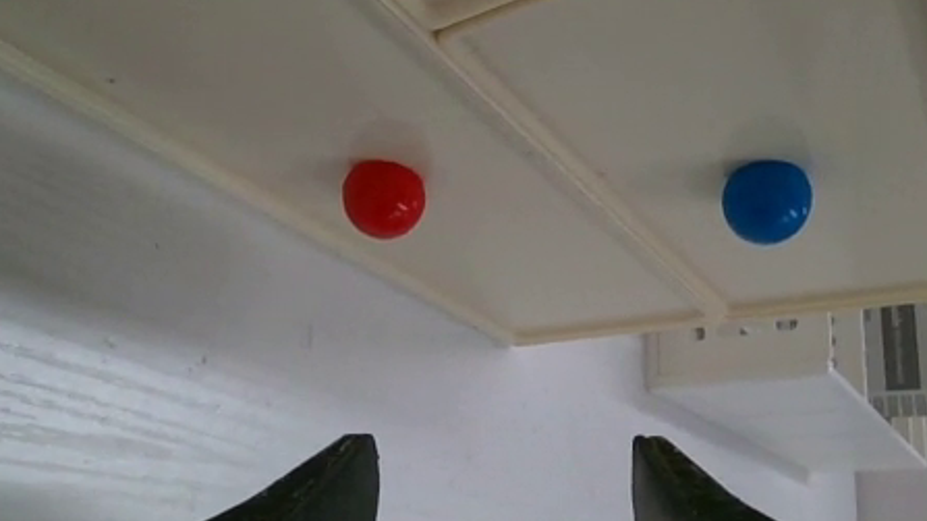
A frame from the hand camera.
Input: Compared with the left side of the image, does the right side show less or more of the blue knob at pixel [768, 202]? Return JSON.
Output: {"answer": "more"}
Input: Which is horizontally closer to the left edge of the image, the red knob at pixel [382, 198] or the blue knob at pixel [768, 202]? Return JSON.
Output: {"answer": "the red knob"}
